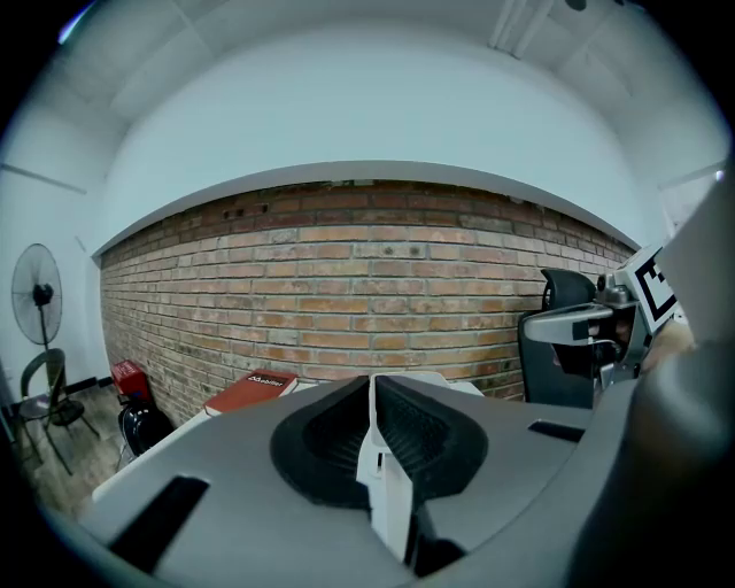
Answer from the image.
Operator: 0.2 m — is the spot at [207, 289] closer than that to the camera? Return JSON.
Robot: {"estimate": false}
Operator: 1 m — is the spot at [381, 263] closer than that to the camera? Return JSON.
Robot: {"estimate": true}
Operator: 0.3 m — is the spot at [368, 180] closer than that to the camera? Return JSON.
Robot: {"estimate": false}
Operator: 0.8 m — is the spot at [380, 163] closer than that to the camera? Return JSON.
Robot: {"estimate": true}
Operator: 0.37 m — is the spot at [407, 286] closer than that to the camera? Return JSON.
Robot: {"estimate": false}
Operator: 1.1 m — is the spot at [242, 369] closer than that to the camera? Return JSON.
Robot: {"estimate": true}
